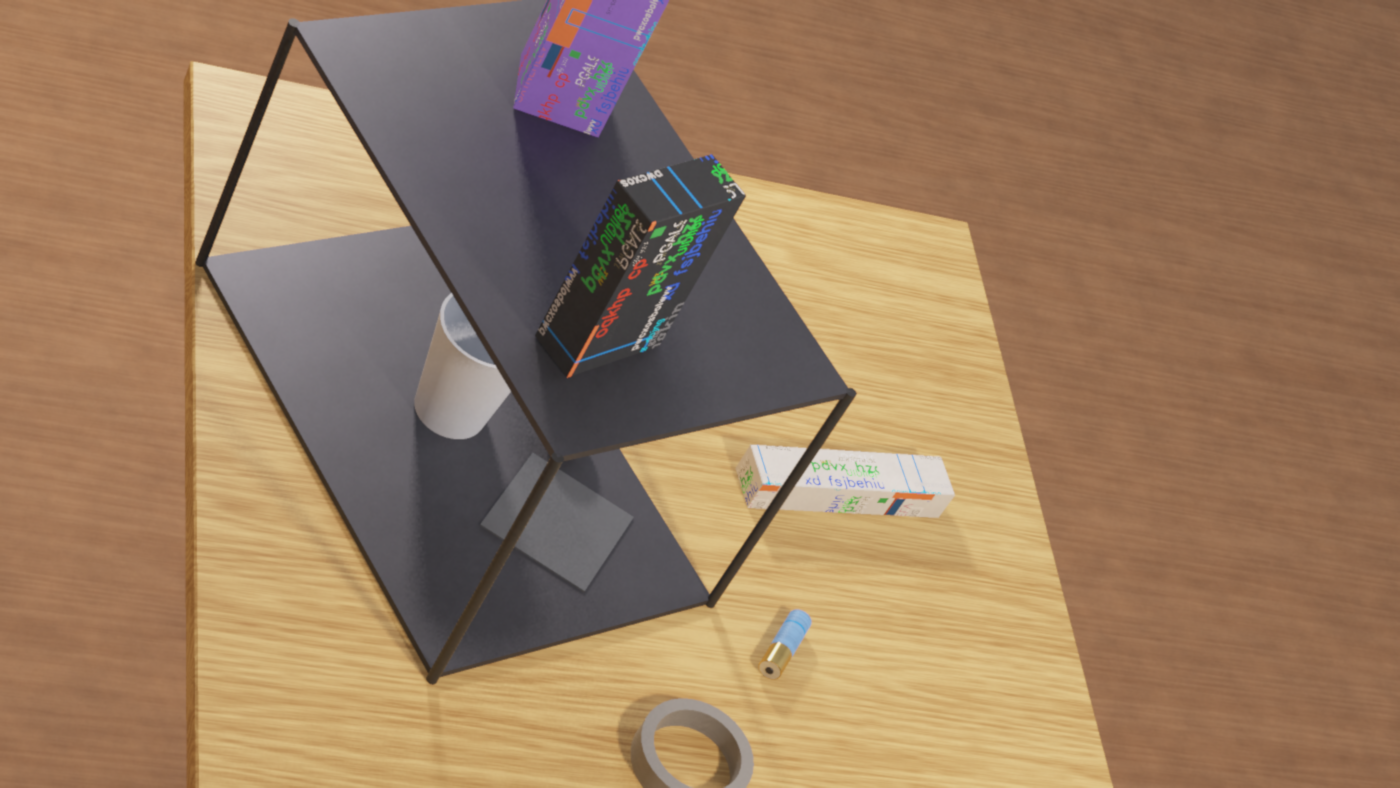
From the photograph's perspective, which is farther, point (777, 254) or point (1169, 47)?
point (1169, 47)

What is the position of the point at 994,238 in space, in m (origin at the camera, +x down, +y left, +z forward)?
(-0.235, -0.444, 4.107)

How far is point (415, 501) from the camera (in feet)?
7.386

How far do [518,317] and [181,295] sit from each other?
4.763ft

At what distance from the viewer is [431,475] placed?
227.7 cm

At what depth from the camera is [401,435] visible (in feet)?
7.520

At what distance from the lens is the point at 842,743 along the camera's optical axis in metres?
2.274

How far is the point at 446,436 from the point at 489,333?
0.318m

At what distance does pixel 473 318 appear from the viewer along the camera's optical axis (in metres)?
2.011

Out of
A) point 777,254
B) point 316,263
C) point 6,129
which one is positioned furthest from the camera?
point 6,129

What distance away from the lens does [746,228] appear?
2652 millimetres

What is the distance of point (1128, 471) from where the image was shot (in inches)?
152.82

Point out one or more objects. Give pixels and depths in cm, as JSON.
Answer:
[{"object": "box", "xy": [639, 264], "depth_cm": 193.3}]

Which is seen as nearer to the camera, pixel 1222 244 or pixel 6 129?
pixel 6 129

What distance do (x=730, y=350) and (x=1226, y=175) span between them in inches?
99.38

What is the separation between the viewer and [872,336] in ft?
8.603

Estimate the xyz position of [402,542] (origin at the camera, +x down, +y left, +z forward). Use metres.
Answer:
(0.121, 0.242, 2.218)

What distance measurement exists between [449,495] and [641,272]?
0.403 m
